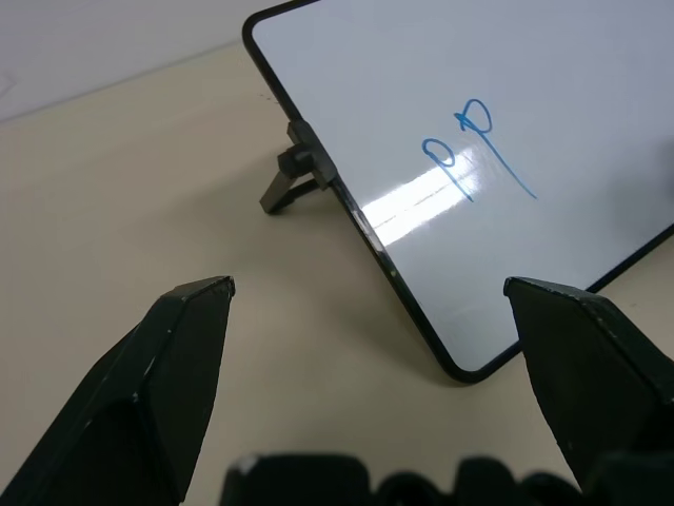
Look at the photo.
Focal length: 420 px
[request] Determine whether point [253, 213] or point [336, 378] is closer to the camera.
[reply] Point [336, 378].
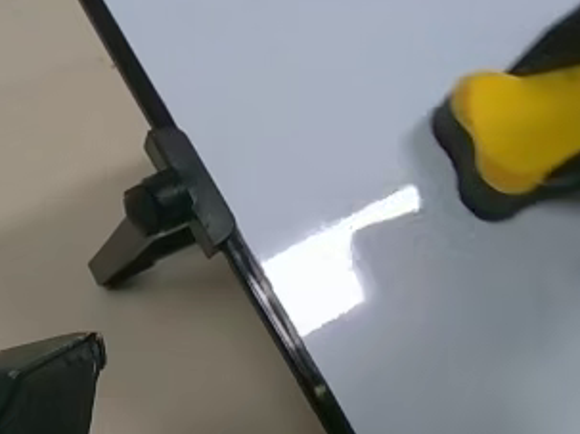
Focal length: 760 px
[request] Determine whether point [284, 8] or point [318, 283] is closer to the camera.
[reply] Point [318, 283].
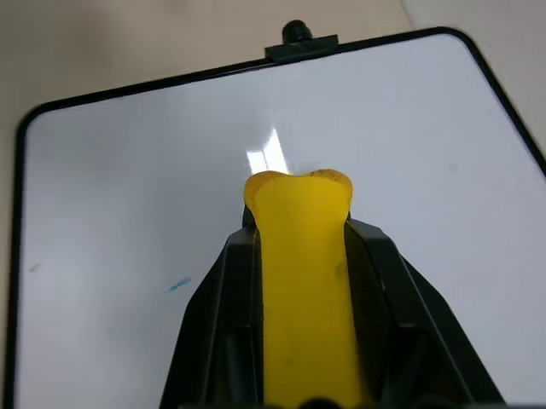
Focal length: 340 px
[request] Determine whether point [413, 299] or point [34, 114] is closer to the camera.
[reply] Point [413, 299].
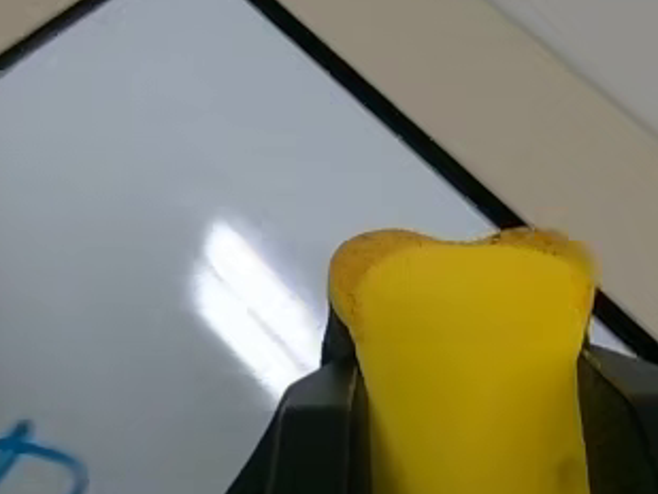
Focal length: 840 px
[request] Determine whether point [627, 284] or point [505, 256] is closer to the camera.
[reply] Point [505, 256].
